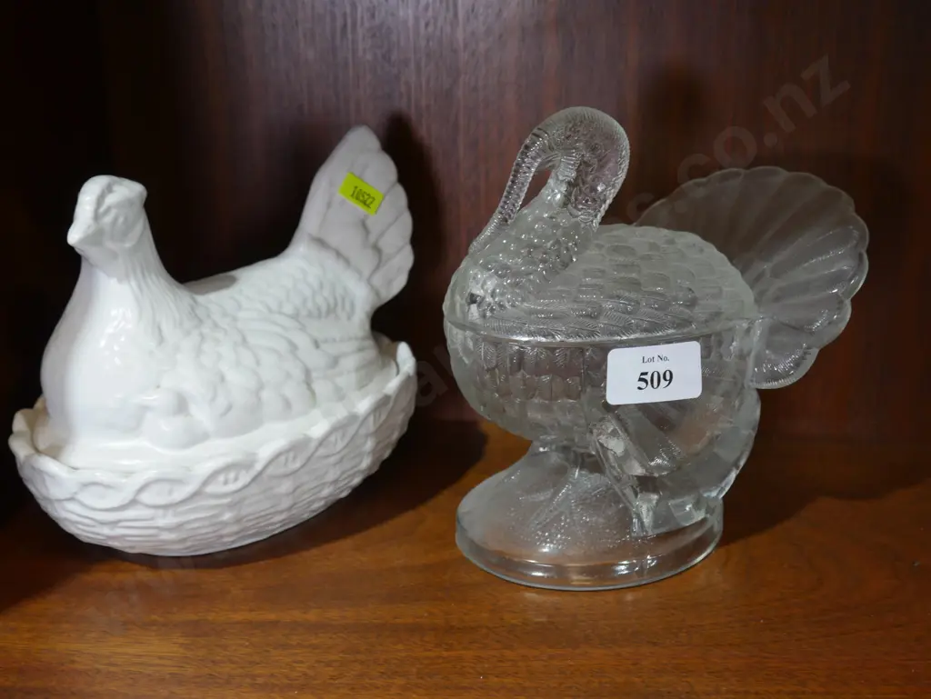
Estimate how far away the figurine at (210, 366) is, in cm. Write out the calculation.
Endpoints: (137, 182), (137, 554)
Actual span: about 16.3 cm
Span in the image = 554 - 182 = 372 px
Focal length: about 1240 px
Depth = focal length * actual span / span in the image = 1240 * 16.3 / 372 = 54.3 cm
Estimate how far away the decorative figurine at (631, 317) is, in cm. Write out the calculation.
Endpoints: (756, 168), (535, 588)
Actual span: about 19.8 cm
Span in the image = sqrt((756 - 535)^2 + (588 - 168)^2) = 475 px
Depth = focal length * actual span / span in the image = 1240 * 19.8 / 475 = 51.7 cm
